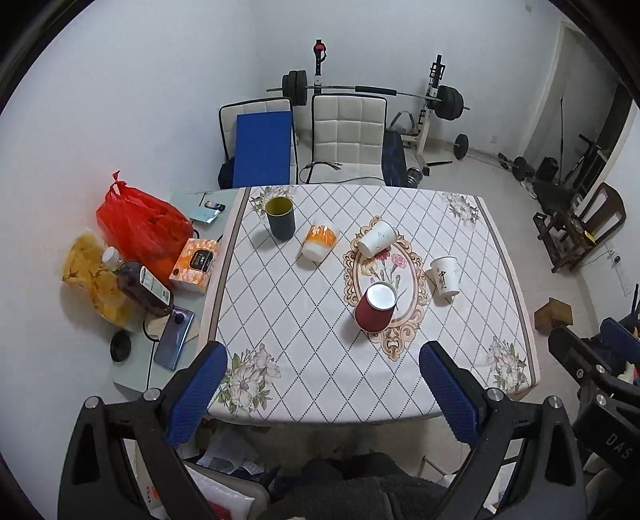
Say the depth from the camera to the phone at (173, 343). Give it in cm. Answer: ~49.4 cm
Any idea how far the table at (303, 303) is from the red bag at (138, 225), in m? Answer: ~0.458 m
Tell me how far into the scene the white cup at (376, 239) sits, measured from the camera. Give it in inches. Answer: ~22.9 in
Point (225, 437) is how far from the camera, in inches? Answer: ~34.2 in
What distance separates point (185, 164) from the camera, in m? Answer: ~0.836 m
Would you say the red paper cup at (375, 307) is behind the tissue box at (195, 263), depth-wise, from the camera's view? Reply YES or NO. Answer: NO
